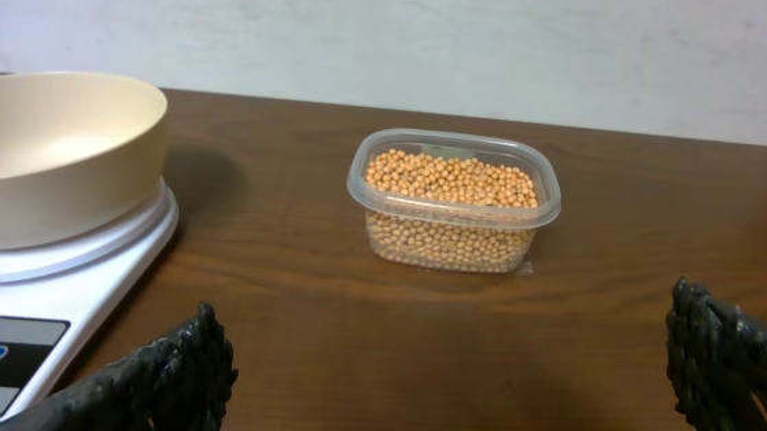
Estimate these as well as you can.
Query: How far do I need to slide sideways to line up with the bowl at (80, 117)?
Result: Probably 0.29m left.
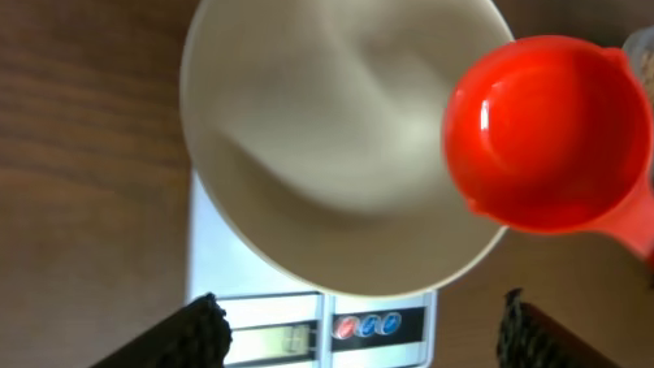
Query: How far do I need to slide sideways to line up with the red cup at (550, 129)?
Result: Probably 0.06m right.
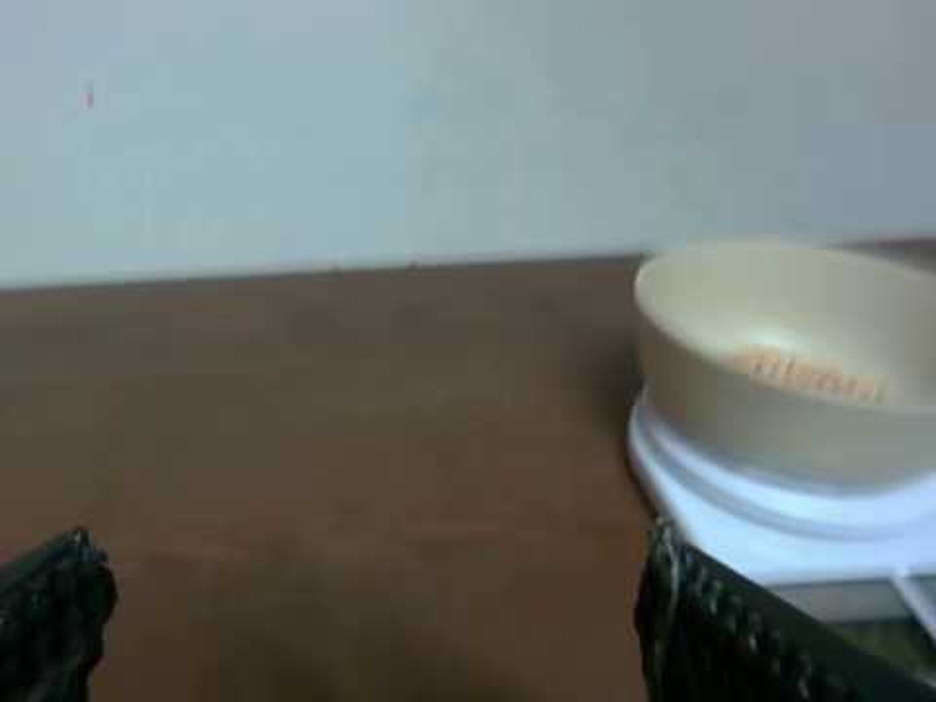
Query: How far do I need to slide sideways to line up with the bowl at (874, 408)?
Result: Probably 0.19m right.
